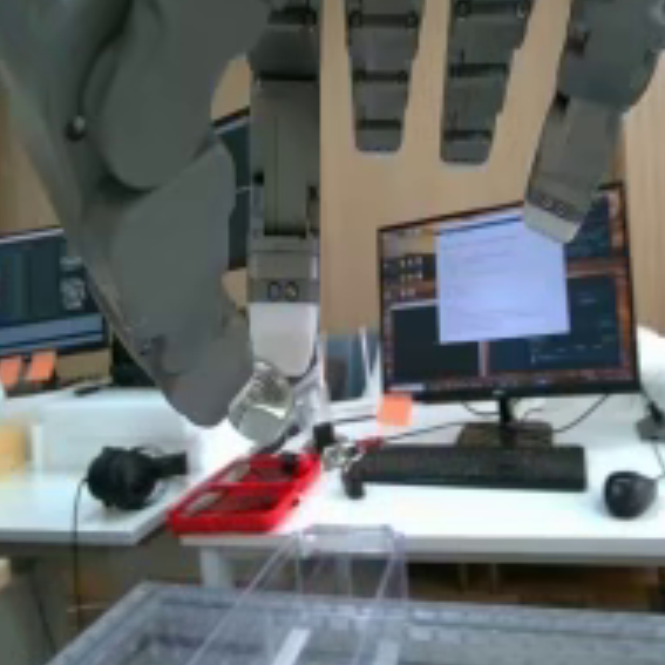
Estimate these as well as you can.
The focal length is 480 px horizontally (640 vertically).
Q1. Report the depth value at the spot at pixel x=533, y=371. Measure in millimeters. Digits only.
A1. 999

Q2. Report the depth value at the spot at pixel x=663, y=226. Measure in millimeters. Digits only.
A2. 2155

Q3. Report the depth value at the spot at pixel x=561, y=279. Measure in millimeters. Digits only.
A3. 982

